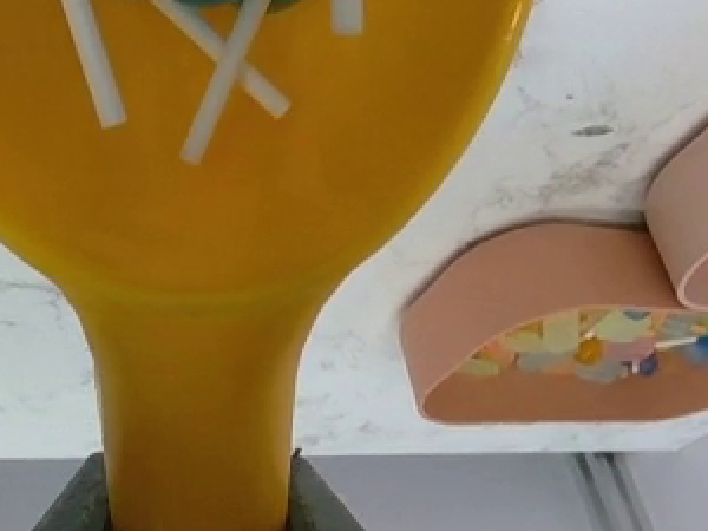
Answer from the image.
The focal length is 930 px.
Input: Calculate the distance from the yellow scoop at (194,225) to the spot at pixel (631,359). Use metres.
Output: Looks like 0.398 metres.
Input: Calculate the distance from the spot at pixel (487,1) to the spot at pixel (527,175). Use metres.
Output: Looks like 0.262 metres.
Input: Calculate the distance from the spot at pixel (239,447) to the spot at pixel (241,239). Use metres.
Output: Looks like 0.028 metres.
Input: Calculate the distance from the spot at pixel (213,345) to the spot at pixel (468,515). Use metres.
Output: Looks like 0.593 metres.
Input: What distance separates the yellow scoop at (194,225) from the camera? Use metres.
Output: It's about 0.090 metres away.
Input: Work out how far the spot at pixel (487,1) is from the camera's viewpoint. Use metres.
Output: The spot at pixel (487,1) sits about 0.089 metres away.
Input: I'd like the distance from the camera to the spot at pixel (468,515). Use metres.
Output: About 0.657 metres from the camera.
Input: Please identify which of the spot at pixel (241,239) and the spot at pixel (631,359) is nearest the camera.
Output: The nearer one is the spot at pixel (241,239).
